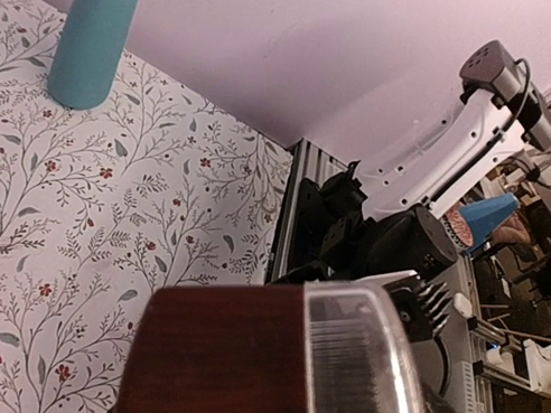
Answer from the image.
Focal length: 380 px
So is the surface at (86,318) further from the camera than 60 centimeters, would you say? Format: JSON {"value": false}
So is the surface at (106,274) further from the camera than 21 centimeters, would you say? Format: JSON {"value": true}
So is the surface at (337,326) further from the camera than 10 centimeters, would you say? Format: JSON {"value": false}
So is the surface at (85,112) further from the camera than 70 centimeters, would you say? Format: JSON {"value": false}
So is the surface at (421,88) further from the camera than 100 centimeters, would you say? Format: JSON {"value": false}
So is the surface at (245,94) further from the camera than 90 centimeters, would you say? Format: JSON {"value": false}
